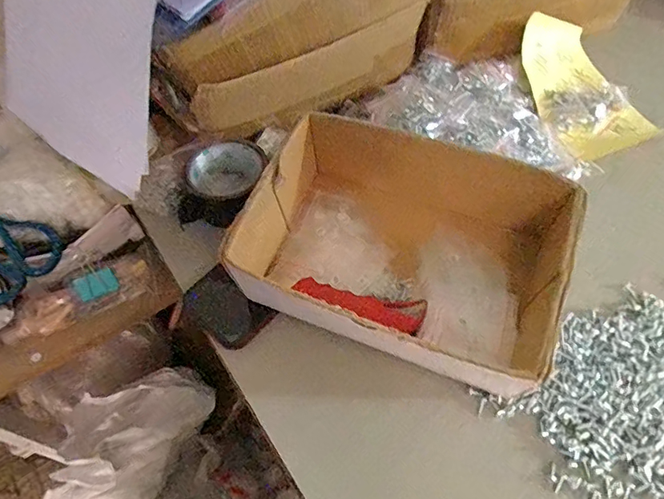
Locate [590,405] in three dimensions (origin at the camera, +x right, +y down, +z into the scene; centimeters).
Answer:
(20.3, 12.2, 36.9)

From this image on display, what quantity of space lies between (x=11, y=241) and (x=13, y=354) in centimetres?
12.7

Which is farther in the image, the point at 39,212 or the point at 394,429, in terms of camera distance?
the point at 39,212

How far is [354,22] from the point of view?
0.504m

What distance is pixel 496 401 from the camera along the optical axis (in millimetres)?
386

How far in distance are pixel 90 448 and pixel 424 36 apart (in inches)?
28.67

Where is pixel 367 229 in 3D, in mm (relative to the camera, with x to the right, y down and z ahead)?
(35, -19, 461)

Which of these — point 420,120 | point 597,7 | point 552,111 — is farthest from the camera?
point 597,7

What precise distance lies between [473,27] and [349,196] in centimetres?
31.5

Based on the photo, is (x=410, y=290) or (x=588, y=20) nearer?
(x=410, y=290)

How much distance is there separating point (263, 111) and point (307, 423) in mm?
334

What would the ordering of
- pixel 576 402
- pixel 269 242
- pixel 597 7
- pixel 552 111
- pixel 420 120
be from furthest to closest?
1. pixel 597 7
2. pixel 552 111
3. pixel 420 120
4. pixel 269 242
5. pixel 576 402

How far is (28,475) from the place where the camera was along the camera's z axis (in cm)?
90.6

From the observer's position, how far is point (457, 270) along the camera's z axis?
432 mm

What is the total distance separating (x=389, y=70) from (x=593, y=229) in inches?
12.40

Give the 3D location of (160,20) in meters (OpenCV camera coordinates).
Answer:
(-0.141, -0.189, 0.387)

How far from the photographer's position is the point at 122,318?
55.5 centimetres

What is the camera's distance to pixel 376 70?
59.3 centimetres

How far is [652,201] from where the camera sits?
19.84 inches

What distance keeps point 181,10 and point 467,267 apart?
33.0 centimetres

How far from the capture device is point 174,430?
704mm

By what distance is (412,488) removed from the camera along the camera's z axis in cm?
36.7

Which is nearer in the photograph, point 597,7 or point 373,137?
point 373,137
